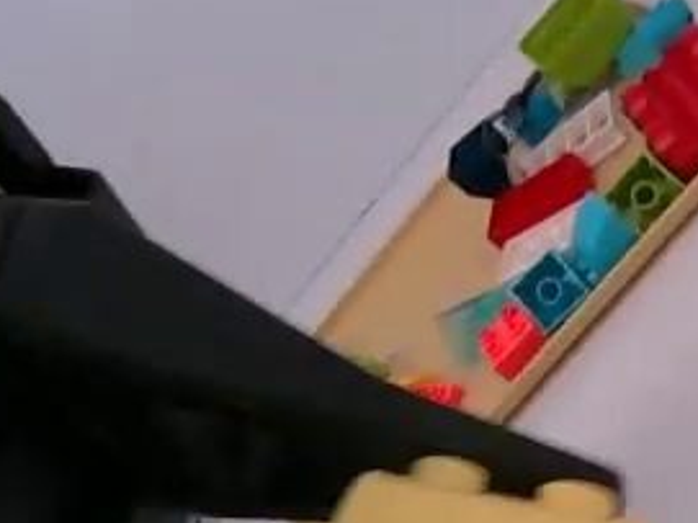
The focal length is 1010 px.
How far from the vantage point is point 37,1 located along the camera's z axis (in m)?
0.79

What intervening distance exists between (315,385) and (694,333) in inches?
13.58

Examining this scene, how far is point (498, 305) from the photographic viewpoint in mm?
545

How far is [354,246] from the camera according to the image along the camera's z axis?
84.7 cm

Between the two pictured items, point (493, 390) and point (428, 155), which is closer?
point (493, 390)

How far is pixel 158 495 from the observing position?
151 mm

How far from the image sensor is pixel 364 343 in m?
0.71

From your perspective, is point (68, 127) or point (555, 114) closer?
point (555, 114)

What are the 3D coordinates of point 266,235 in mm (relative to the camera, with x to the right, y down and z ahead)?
(-65, -19, 868)

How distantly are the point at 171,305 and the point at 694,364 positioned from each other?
34.0 centimetres

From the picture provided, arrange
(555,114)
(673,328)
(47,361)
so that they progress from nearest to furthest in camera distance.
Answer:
1. (47,361)
2. (673,328)
3. (555,114)

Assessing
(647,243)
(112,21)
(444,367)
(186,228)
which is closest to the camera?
(647,243)

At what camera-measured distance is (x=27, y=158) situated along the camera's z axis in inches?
6.20

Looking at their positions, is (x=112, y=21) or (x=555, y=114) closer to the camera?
(x=555, y=114)

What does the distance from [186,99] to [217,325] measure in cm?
71.7

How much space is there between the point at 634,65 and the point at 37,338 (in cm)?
51.0

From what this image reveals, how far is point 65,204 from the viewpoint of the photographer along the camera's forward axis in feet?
0.44

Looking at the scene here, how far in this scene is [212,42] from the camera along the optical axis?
2.670 feet

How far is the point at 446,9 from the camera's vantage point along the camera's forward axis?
2.717ft

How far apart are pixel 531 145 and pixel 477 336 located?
150 mm

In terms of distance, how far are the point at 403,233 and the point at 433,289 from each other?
0.324ft

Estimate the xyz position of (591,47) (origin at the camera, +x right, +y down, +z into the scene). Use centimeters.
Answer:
(14.5, -12.7, 60.6)

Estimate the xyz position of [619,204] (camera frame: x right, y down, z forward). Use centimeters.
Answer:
(13.6, -2.9, 50.4)
